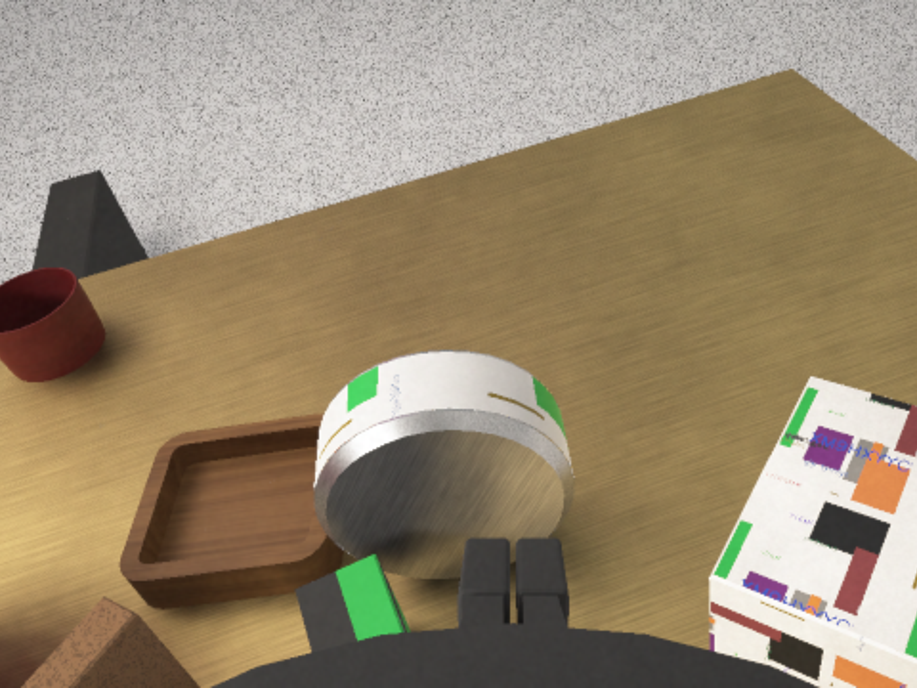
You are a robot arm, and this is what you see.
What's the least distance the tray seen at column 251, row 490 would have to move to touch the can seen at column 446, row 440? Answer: 0.4 in
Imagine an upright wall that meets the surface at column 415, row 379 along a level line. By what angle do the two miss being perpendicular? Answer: 1 deg
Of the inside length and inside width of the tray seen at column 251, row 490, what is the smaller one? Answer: 2.3 in
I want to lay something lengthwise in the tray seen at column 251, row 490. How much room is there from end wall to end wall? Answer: 2.5 in
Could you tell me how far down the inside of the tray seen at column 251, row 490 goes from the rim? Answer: 0.5 in
